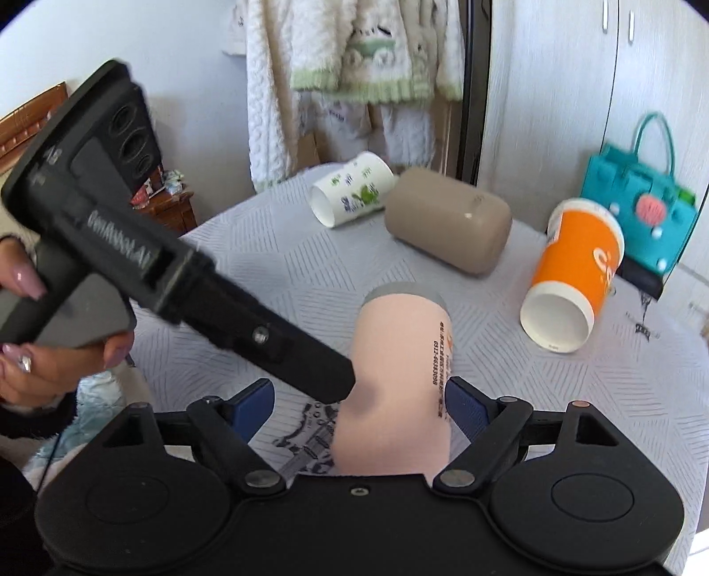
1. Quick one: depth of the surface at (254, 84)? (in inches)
around 28.6 inches
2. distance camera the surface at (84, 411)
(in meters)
around 0.368 meters
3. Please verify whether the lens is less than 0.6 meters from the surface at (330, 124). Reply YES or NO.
NO
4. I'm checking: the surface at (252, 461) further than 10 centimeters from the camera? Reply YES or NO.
NO
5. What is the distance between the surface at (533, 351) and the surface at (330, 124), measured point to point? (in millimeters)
around 1328 millimeters
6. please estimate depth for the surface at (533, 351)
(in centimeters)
around 22.5 centimeters
